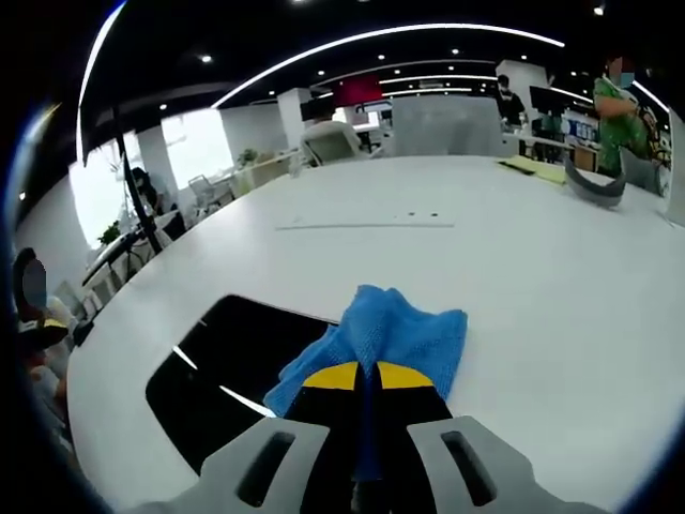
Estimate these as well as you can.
Depth to the spot at pixel <182, 306>, please. [cm]
23.4 centimetres.
Compare the depth of the spot at pixel <545, 222> and the spot at pixel <352, 70>; which is closer to the camera?
The spot at pixel <545, 222>.
Next: the spot at pixel <271, 81> or the spot at pixel <539, 171>, which is closer to the camera?
The spot at pixel <539, 171>.
